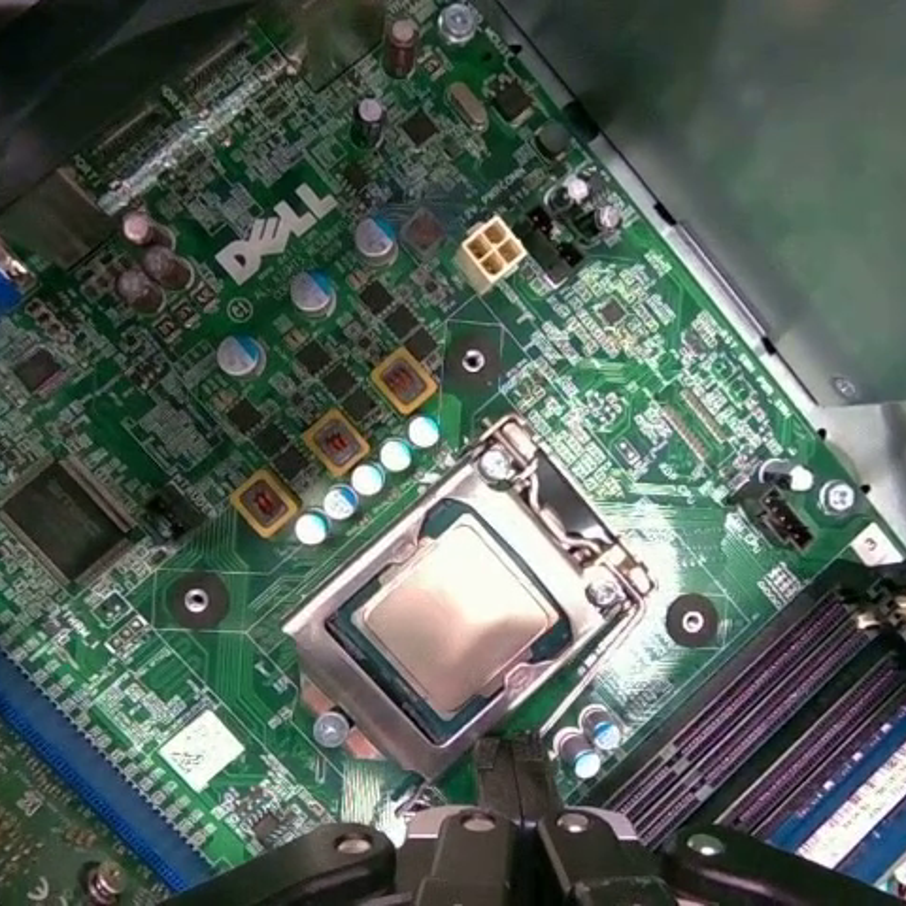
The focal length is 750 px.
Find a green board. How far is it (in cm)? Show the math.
Position in the image: (640, 387)
Opposite edges: (66, 712), (631, 203)
Span in pixels = √((631 − 66)² + (712 − 203)²) = 760 px
Actual span ≈ 15.9 cm
Distance = focal length × actual span / span in pixels = 750 × 15.9 / 760 = 15.7 cm
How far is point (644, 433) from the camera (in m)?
0.16
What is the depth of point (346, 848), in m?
0.10
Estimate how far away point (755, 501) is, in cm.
15.9
